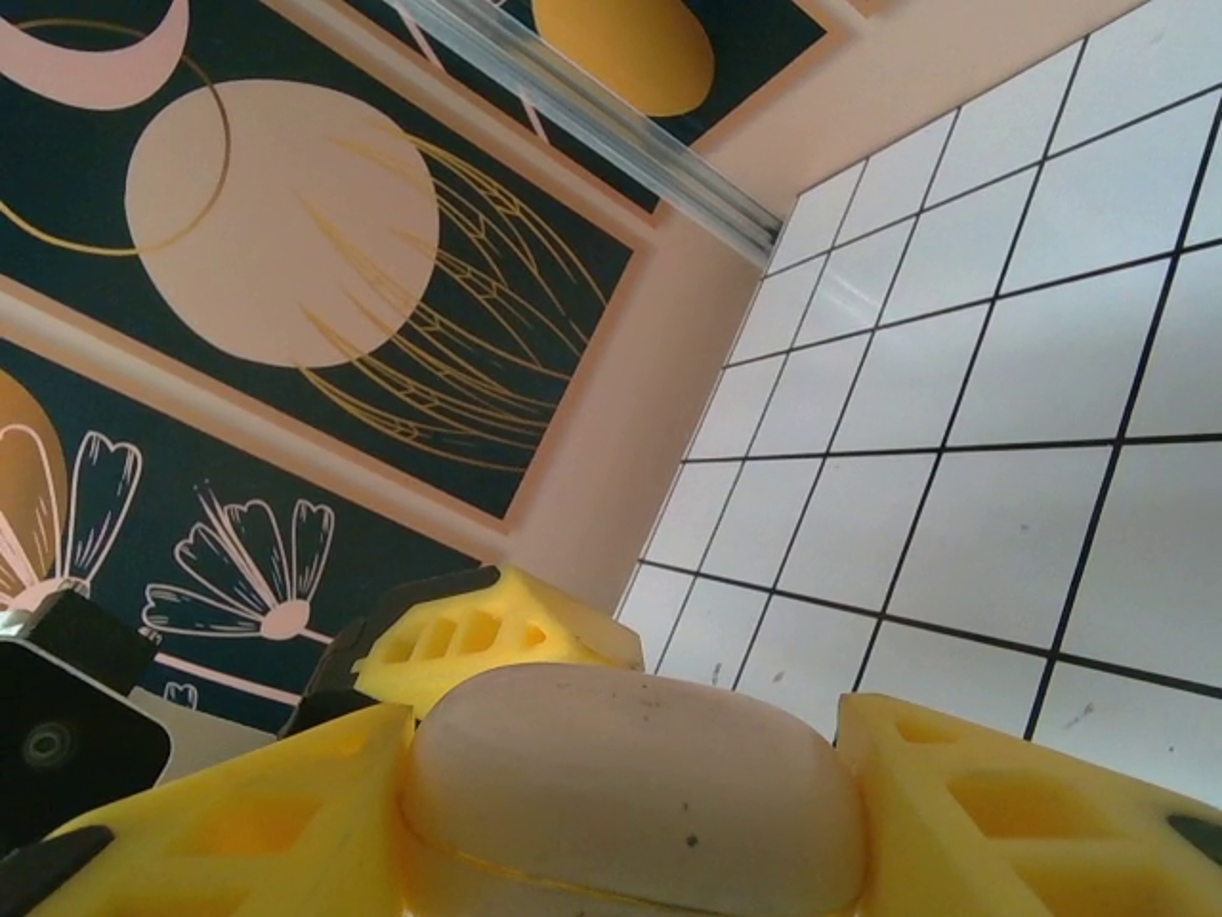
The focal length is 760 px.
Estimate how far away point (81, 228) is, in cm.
59.1
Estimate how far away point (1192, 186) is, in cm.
36.0
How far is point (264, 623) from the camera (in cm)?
63.9
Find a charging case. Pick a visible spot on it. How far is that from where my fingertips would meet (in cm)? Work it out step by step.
Where the fingertips would meet: at (627, 744), depth ≈ 9.3 cm
Charging case: at (631, 793), depth ≈ 7.3 cm
Forward = object depth - fingertip depth = 7.3 - 9.3 = -2.0 cm
Right of the fingertips ≈ 0.0 cm
Down from the fingertips ≈ -0.2 cm
Total distance = √(forward² + right² + down²) = √((-2.0)² + 0.0² + (-0.2)²) = 2.0 cm
